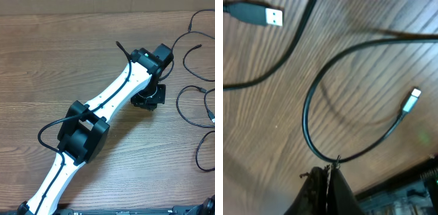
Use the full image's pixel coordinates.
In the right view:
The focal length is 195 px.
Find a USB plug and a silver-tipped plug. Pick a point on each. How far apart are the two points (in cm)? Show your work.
USB plug: at (269, 16), depth ≈ 15.2 cm
Silver-tipped plug: at (412, 98), depth ≈ 20.8 cm
Offset across the image ≈ 15.0 cm
Depth offset = 20.8 - 15.2 = 5.6 cm
Distance = sqrt(offset across the image^2 + depth offset^2) = sqrt(15.0^2 + 5.6^2) = 16.0 cm
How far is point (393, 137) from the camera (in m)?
0.27
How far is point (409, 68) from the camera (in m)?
0.18
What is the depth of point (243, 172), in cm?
37.8
